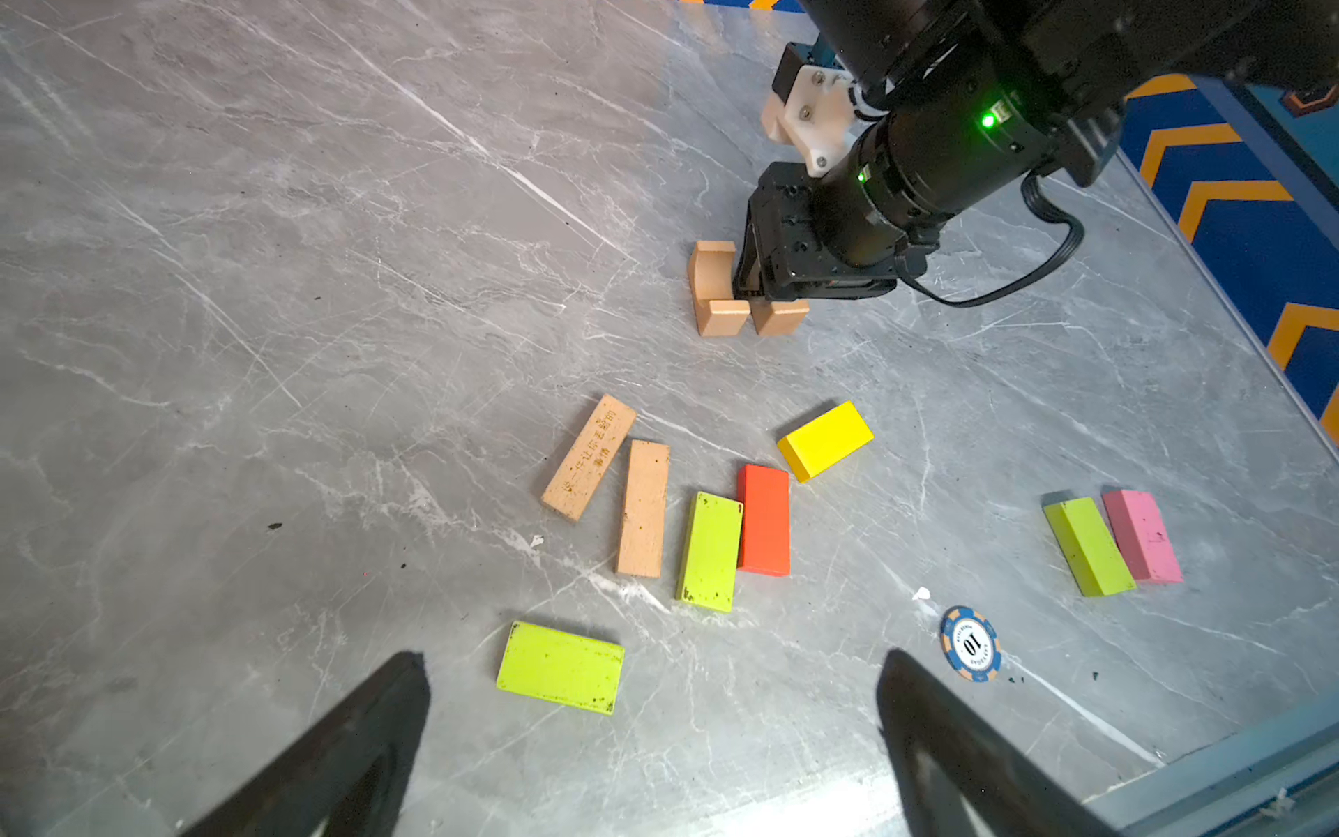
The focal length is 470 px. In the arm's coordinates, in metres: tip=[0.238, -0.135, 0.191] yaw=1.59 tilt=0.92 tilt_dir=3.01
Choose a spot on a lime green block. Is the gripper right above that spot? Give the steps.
Lime green block: at (560, 667)
Where the gripper would land: (585, 660)
Error right in the image ≈ -0.013 m
Error up in the image ≈ -0.003 m
Image right, in the arm's axes = (cos(yaw), sin(yaw)) = (cos(1.59), sin(1.59)) = (-0.019, 1.000)
Image up, in the arm's axes = (-sin(yaw), cos(yaw)) = (-1.000, -0.019)
Move = error right * image right + error up * image up = -0.013 * (-0.019, 1.000) + (-0.003) * (-1.000, -0.019) = (0.003, -0.013) m
Goal = tip + move = (0.238, -0.135) + (0.003, -0.013) = (0.241, -0.148) m
Length of the move = sqrt(0.003^2 + (-0.013)^2) = 0.013 m
Lined up (within 0.02 m)? 0.013 < 0.02, so yes
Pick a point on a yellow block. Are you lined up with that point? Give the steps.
Yellow block: at (839, 431)
Where the gripper would land: (585, 660)
Error right in the image ≈ 0.165 m
Error up in the image ≈ 0.130 m
Image right, in the arm's axes = (cos(yaw), sin(yaw)) = (cos(1.59), sin(1.59)) = (-0.019, 1.000)
Image up, in the arm's axes = (-sin(yaw), cos(yaw)) = (-1.000, -0.019)
Move = error right * image right + error up * image up = 0.165 * (-0.019, 1.000) + 0.130 * (-1.000, -0.019) = (-0.133, 0.163) m
Goal = tip + move = (0.238, -0.135) + (-0.133, 0.163) = (0.105, 0.028) m
Length of the move = sqrt((-0.133)^2 + 0.163^2) = 0.210 m
Lined up (within 0.02 m)? 0.210 >= 0.02, so no
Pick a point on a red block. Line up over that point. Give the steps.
Red block: at (764, 483)
Where the gripper would land: (585, 660)
Error right in the image ≈ 0.107 m
Error up in the image ≈ 0.093 m
Image right, in the arm's axes = (cos(yaw), sin(yaw)) = (cos(1.59), sin(1.59)) = (-0.019, 1.000)
Image up, in the arm's axes = (-sin(yaw), cos(yaw)) = (-1.000, -0.019)
Move = error right * image right + error up * image up = 0.107 * (-0.019, 1.000) + 0.093 * (-1.000, -0.019) = (-0.095, 0.105) m
Goal = tip + move = (0.238, -0.135) + (-0.095, 0.105) = (0.143, -0.030) m
Length of the move = sqrt((-0.095)^2 + 0.105^2) = 0.142 m
Already lined up (within 0.02 m)? 0.142 >= 0.02, so no
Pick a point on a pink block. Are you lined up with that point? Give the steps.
Pink block: at (1132, 507)
Where the gripper would land: (585, 660)
Error right in the image ≈ 0.394 m
Error up in the image ≈ 0.090 m
Image right, in the arm's axes = (cos(yaw), sin(yaw)) = (cos(1.59), sin(1.59)) = (-0.019, 1.000)
Image up, in the arm's axes = (-sin(yaw), cos(yaw)) = (-1.000, -0.019)
Move = error right * image right + error up * image up = 0.394 * (-0.019, 1.000) + 0.090 * (-1.000, -0.019) = (-0.097, 0.392) m
Goal = tip + move = (0.238, -0.135) + (-0.097, 0.392) = (0.141, 0.257) m
Length of the move = sqrt((-0.097)^2 + 0.392^2) = 0.404 m
Lined up (within 0.02 m)? 0.404 >= 0.02, so no
